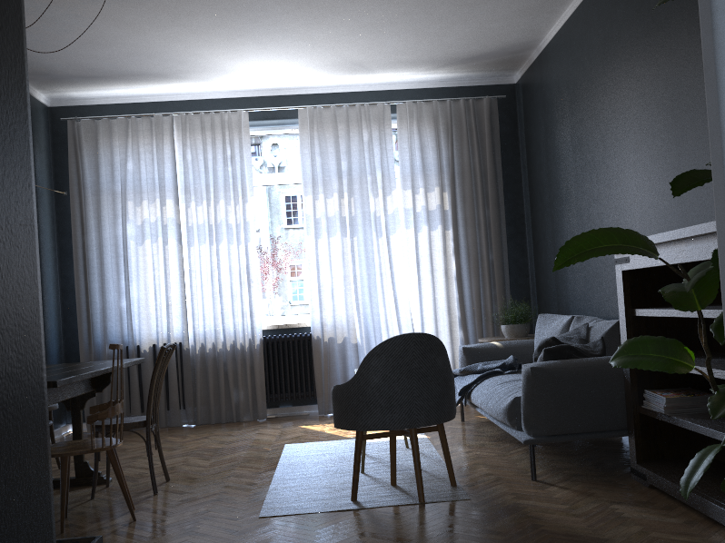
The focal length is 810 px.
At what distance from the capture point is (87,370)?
161 inches

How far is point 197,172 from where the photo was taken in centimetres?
723

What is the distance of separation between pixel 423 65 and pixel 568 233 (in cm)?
201

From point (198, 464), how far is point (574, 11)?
4.06m

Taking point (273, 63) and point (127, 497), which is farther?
point (273, 63)

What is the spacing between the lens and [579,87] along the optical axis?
18.8ft

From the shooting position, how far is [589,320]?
16.5ft

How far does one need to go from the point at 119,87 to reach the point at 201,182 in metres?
1.07

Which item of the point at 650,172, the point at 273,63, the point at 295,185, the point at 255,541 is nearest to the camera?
the point at 255,541

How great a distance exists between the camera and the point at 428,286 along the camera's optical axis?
7.30 m

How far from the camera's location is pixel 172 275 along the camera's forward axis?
725cm

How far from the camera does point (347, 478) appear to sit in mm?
4439

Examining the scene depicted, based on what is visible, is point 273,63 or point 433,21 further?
point 273,63

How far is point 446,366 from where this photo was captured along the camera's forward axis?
3.94 metres

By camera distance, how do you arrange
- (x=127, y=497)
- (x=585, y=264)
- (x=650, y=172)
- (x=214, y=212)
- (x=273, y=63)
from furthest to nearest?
(x=214, y=212)
(x=273, y=63)
(x=585, y=264)
(x=650, y=172)
(x=127, y=497)

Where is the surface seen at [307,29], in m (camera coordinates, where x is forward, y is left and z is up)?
(5.94, 0.40, 1.77)

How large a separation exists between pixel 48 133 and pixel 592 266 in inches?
194

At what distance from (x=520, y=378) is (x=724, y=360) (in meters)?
1.87

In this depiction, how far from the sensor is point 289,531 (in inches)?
137

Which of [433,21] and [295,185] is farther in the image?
[295,185]

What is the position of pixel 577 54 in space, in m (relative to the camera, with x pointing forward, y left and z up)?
(5.71, -1.53, 1.54)

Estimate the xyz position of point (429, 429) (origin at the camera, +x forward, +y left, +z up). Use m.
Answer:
(4.08, -0.34, -0.81)

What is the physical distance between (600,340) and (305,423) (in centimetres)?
309
